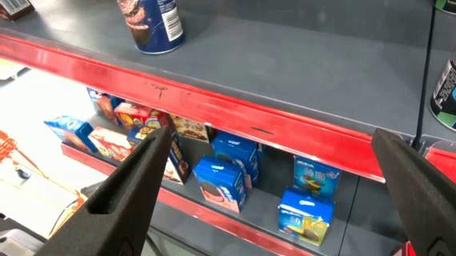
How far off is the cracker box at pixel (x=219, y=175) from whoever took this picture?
0.537 m
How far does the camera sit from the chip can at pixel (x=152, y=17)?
0.296 m
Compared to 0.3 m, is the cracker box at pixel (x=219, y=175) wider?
nope
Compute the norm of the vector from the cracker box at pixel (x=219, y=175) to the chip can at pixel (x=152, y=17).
0.322 m
